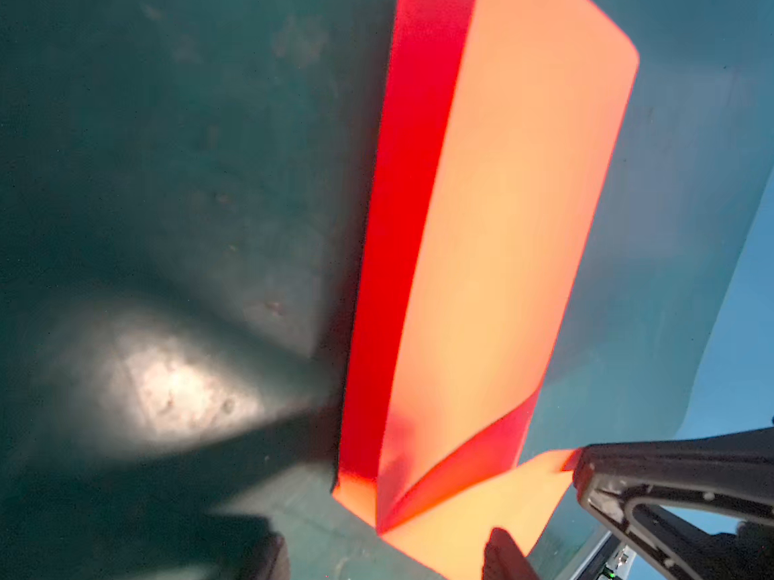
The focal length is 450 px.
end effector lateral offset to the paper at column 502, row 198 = 2.8 cm right
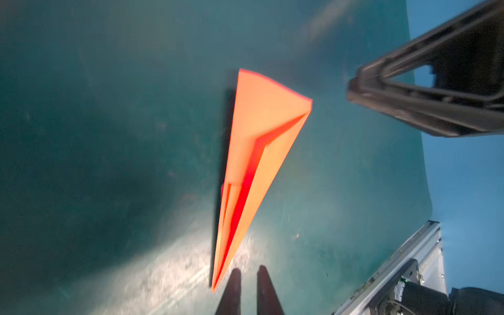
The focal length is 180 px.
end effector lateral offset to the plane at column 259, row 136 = 1.2 cm right
